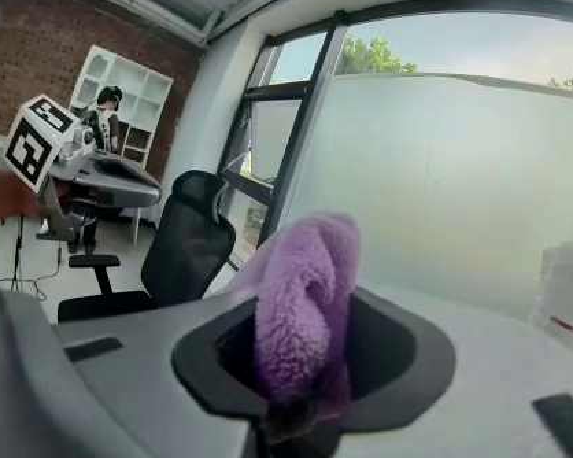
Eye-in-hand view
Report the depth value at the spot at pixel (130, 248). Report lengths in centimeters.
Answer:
approx. 210.5 cm
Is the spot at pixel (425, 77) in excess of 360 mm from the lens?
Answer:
yes
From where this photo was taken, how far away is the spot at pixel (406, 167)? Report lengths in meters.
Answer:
approx. 0.885 m
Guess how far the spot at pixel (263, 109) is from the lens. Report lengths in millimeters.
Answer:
approx. 1761 mm
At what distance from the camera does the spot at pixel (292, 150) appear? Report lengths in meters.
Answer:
approx. 1.280 m
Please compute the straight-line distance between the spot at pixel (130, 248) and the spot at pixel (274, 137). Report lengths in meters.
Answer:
approx. 1.965 m
